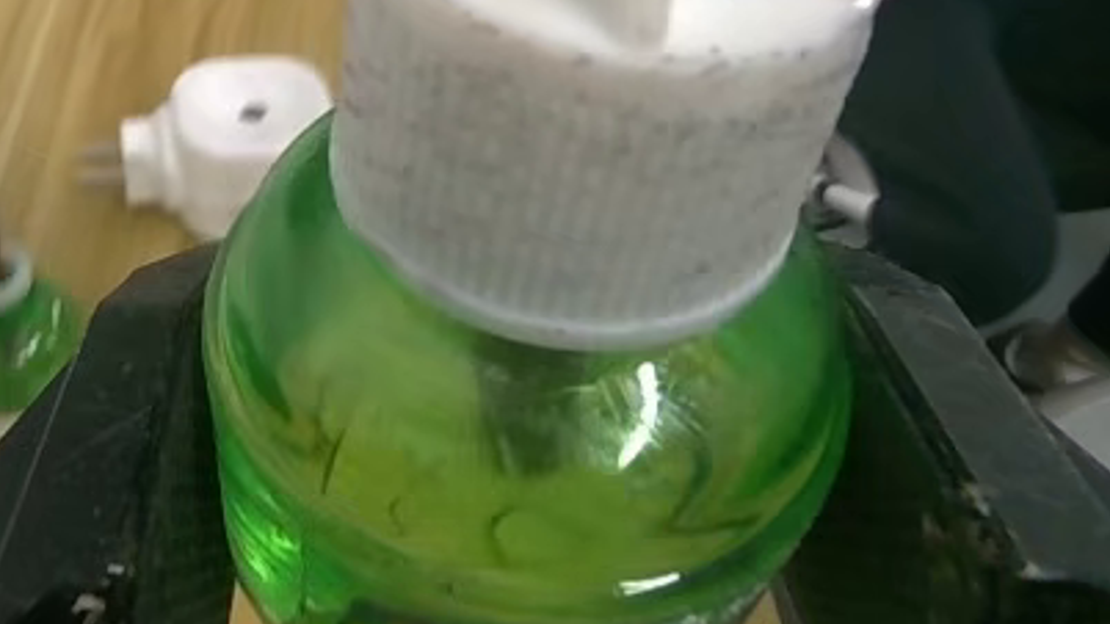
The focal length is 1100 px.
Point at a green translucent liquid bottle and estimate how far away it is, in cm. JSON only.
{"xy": [503, 542], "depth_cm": 6.1}
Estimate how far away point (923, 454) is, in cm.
6.3
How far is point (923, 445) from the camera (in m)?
0.063
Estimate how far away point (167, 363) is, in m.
0.069
